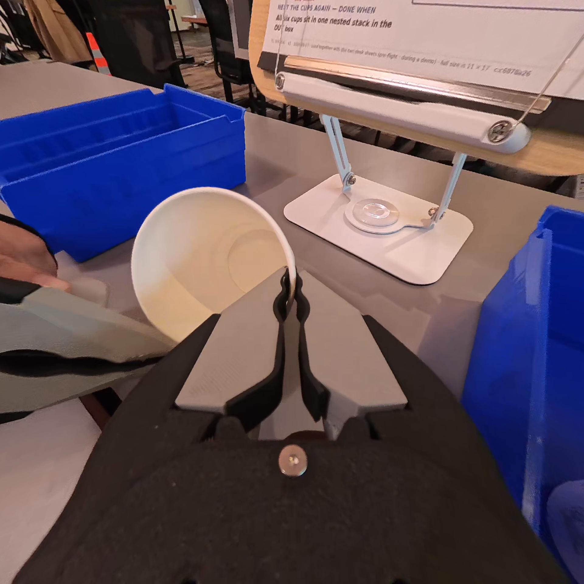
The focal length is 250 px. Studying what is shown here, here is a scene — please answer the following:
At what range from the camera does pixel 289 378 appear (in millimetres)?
208

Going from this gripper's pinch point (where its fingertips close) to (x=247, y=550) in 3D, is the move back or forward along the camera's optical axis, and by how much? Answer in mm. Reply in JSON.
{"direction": "back", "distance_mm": 114}

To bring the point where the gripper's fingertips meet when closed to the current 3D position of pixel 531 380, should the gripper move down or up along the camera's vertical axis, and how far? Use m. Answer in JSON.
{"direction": "down", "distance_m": 0.054}

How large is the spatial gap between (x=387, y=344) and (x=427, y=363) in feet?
0.540

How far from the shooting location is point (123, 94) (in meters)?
0.389

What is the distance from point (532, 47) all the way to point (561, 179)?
2.466 m

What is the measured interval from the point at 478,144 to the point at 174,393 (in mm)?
223

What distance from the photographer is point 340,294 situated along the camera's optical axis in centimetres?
26.4

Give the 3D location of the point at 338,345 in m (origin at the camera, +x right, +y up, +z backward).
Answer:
(0.016, -0.018, -0.082)

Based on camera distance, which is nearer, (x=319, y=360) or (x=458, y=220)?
(x=319, y=360)

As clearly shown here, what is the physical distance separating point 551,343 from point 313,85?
31.4cm

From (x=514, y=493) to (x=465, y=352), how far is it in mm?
151

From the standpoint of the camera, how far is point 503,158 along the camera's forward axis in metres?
0.168

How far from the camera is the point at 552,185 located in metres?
1.770

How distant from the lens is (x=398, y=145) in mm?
2226

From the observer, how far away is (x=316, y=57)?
0.719ft

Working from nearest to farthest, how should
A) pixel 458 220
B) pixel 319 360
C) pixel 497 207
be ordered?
pixel 319 360, pixel 458 220, pixel 497 207

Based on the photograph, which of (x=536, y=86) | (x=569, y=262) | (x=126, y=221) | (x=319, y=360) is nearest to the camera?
(x=319, y=360)

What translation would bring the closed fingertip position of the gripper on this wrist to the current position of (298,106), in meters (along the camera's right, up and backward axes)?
(0.007, 0.178, -0.101)

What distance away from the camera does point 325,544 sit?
40mm

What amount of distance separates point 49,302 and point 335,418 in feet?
0.392

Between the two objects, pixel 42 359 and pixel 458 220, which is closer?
pixel 42 359

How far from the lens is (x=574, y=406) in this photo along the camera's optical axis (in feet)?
0.623

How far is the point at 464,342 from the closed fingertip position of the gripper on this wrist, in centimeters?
18.7

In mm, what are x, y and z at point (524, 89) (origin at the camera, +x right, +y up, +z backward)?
(142, 124, -150)

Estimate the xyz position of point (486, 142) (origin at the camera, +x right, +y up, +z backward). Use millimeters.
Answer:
(123, 95, -155)

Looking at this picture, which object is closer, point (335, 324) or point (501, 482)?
point (501, 482)
